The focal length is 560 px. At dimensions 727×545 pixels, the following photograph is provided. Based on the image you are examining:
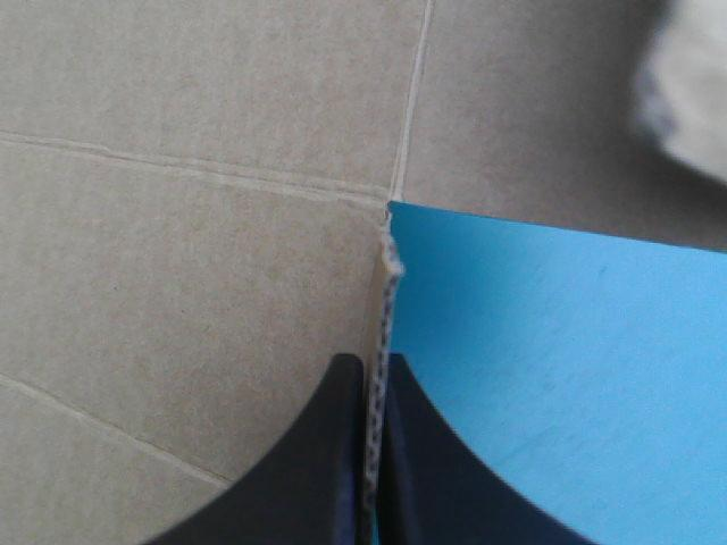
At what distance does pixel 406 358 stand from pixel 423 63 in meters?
0.184

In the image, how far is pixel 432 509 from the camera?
0.219 feet

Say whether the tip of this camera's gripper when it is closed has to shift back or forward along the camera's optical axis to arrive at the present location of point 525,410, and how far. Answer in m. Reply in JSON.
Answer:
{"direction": "forward", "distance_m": 0.174}

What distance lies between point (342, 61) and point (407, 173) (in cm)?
8.6

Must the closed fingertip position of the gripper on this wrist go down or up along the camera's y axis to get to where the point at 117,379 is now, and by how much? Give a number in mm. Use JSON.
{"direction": "down", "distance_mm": 40}

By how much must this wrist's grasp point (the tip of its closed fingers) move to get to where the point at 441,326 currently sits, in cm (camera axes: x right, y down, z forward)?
(4.2, 1.2, 18.7)

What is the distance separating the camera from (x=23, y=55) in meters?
0.372

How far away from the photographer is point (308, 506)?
0.218 ft

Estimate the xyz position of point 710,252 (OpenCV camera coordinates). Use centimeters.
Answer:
(19.2, 0.4, 31.3)

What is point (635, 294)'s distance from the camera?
31.0cm

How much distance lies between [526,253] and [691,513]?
152mm

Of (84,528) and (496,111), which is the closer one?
(84,528)

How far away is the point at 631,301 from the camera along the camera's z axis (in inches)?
12.18

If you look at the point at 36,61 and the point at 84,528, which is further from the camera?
the point at 36,61

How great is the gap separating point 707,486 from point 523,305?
0.125 metres

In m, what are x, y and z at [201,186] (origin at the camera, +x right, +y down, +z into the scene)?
(-0.096, -0.036, 0.336)

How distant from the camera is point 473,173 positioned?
13.11 inches

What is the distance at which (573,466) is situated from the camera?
0.948 feet

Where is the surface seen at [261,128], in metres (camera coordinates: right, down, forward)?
(-0.062, -0.072, 0.346)

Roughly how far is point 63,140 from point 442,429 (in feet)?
1.120

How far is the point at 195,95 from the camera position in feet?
1.165

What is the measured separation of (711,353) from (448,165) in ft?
0.572

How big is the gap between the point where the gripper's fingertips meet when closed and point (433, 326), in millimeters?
192

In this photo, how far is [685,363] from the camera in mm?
300

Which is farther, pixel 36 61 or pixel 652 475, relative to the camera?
pixel 36 61
